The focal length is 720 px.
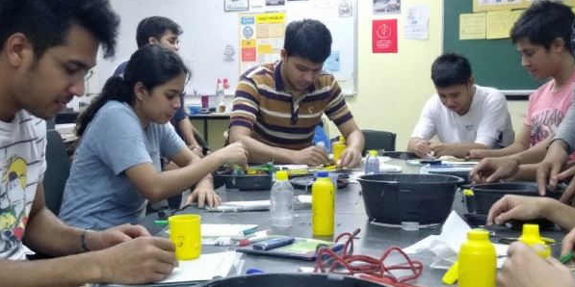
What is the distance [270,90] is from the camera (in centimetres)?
341

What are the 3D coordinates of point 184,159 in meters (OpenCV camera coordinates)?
(-0.41, 0.06, 2.86)

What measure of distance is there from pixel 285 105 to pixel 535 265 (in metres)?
2.54

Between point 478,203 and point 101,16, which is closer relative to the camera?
point 101,16

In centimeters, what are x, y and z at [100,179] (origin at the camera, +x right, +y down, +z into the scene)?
(-61, 12, 232)

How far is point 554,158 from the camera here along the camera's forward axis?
7.39 feet

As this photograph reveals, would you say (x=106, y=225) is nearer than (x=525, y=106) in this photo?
Yes

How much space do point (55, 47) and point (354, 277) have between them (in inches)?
38.3

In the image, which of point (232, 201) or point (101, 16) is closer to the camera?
point (101, 16)

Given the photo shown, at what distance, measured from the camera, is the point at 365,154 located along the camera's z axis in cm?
395

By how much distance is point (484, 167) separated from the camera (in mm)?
2373

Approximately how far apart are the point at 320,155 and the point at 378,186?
1.24 metres

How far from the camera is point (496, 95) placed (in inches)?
159

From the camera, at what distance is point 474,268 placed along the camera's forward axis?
1.12 meters

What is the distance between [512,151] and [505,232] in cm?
188

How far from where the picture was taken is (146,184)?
221cm

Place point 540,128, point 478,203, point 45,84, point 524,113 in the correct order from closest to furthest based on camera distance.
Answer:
point 45,84
point 478,203
point 540,128
point 524,113

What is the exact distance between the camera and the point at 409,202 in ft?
6.00

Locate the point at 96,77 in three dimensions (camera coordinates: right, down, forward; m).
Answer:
(-1.49, -0.51, 5.57)

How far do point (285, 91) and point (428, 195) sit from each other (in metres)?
1.70

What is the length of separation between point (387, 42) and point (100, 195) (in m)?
3.36

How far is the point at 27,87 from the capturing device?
5.17 feet

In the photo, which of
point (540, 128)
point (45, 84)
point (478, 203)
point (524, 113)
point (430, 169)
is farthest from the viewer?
point (524, 113)
